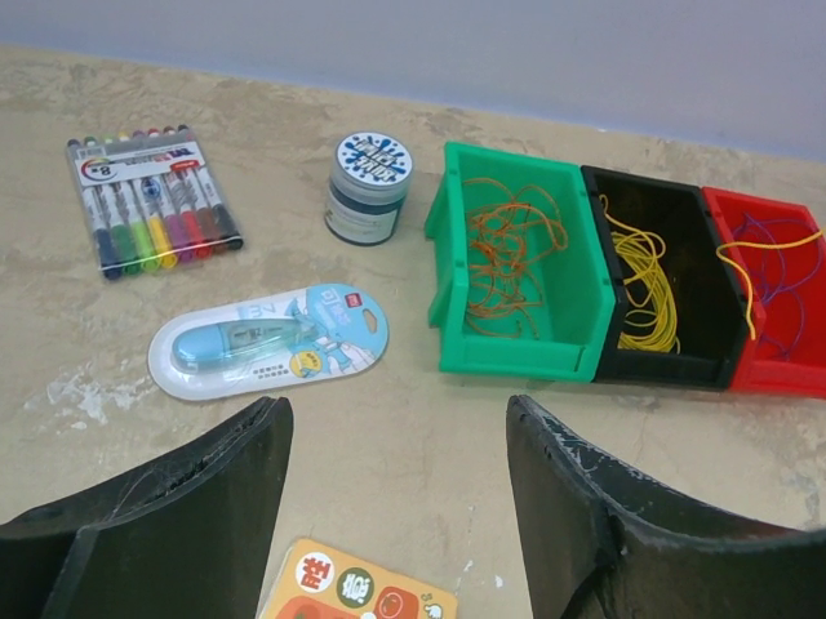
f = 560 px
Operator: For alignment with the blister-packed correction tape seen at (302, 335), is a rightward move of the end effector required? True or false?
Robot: False
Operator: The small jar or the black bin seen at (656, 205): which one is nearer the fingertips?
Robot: The small jar
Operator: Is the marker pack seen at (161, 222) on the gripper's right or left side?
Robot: Left
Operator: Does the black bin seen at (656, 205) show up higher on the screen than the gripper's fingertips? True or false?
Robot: True
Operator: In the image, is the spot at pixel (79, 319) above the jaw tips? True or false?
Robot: True
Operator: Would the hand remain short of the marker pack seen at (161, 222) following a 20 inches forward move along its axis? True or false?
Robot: False
